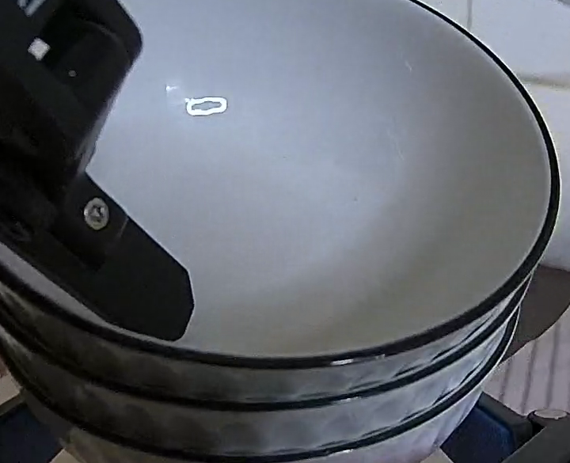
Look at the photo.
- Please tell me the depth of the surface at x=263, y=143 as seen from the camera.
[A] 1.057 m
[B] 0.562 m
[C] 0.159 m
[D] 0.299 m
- [C] 0.159 m
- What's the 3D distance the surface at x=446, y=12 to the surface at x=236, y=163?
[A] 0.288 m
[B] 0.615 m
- [A] 0.288 m
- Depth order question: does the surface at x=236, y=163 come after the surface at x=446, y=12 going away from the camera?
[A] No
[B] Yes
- [A] No
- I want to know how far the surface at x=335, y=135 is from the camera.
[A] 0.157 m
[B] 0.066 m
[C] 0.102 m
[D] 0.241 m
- [A] 0.157 m
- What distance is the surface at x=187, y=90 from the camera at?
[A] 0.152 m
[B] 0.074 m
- [A] 0.152 m
